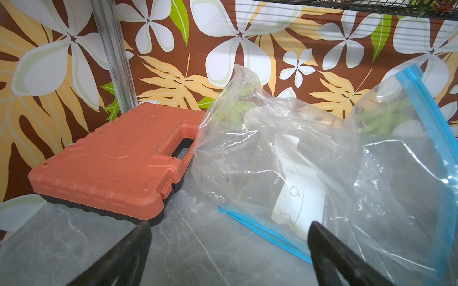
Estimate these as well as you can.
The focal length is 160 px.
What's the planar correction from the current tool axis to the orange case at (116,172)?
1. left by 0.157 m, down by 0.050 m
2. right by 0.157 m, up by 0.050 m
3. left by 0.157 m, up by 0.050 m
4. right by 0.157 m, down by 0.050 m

1

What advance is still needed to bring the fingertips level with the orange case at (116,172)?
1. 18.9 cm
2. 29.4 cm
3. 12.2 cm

3

